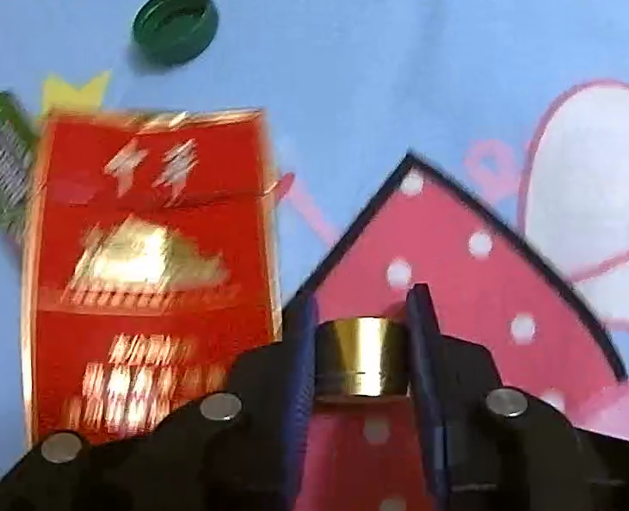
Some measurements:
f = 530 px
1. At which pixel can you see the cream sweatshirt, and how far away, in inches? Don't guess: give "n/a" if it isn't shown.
n/a
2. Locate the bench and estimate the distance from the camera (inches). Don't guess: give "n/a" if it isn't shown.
n/a
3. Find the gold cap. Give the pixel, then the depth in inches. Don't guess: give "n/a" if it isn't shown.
(362,357), 4.4 inches
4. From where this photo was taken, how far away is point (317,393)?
4.5 inches
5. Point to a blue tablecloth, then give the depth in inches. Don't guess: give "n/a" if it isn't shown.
(523,28), 5.7 inches
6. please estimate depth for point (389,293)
5.0 inches
